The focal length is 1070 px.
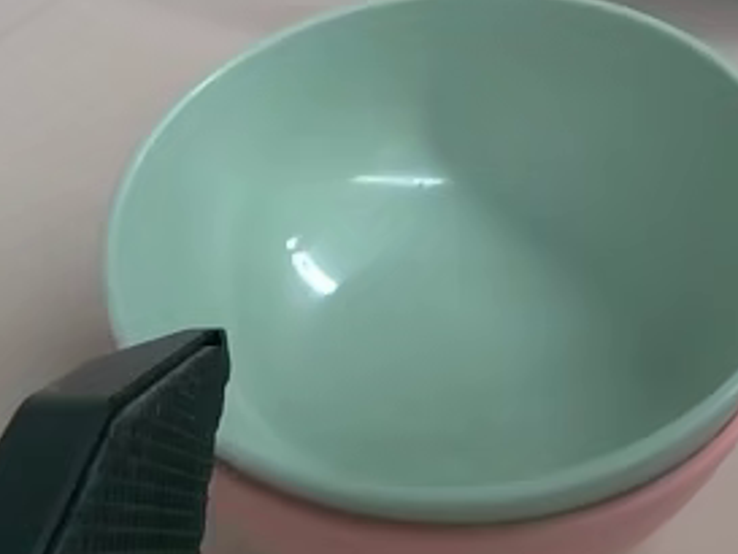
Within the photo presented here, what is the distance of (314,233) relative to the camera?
26.3 centimetres

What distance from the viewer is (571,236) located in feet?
0.85

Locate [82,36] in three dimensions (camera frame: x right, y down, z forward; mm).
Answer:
(-103, -88, 395)

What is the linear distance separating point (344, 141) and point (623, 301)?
79 mm

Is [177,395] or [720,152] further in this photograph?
[720,152]

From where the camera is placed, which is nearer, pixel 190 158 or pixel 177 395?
pixel 177 395

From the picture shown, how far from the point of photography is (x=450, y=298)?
26.2cm

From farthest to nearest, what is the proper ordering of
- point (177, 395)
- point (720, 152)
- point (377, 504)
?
point (720, 152), point (377, 504), point (177, 395)

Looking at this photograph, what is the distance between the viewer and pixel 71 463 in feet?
0.23

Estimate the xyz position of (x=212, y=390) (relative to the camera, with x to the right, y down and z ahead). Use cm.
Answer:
(-1.5, 1.1, 10.2)

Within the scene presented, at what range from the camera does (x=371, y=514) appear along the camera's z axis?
16.6cm

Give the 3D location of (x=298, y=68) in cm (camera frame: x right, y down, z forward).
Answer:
(-1.7, -5.0, 25.8)

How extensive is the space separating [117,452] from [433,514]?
3.76 inches

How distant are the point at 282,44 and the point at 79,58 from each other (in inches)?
6.08

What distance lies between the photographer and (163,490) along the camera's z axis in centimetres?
8.5

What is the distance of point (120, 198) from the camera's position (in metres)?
0.22

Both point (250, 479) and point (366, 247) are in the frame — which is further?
point (366, 247)

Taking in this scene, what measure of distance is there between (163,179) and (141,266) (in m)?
0.02

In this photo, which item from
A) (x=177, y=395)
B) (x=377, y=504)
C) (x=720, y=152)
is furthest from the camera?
(x=720, y=152)

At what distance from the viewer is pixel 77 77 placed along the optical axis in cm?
37.5

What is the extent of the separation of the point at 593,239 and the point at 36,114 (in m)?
0.20

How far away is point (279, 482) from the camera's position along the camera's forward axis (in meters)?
0.17

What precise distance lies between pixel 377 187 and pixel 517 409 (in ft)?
0.23
